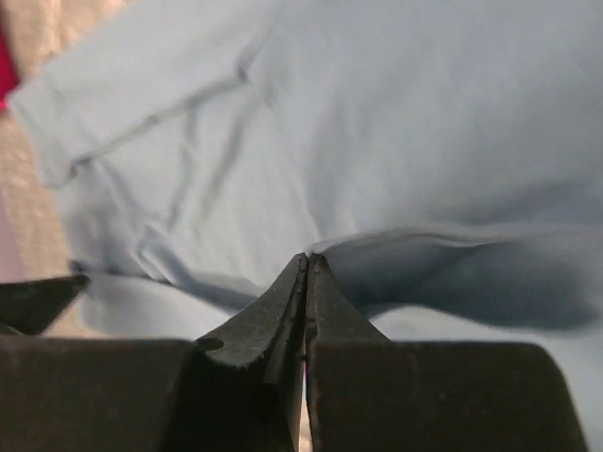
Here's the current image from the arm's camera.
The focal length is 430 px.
Query: the depth at point (x=356, y=130)? (Unit: cm) Round it.
Result: 23
Query: Judging by depth only, is point (x=547, y=159) nearer to the viewer than point (x=276, y=257)?
Result: Yes
Query: how far away is point (x=578, y=395) from the camera in this shot
(Unit: cm) Round it.
Result: 19
Query: does point (x=460, y=189) sit closer to the lens than point (x=497, y=54) does
Result: No
Query: What's the camera depth reading for point (x=502, y=220)? (Unit: cm) Round it.
Result: 19
